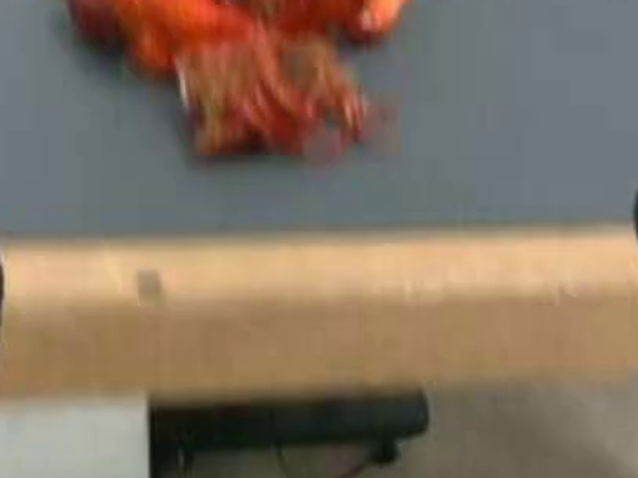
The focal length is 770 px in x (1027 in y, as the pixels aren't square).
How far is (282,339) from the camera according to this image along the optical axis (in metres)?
0.16

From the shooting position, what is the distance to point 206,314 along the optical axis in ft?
0.52

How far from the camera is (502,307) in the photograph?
0.17 m

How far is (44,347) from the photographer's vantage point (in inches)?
6.09
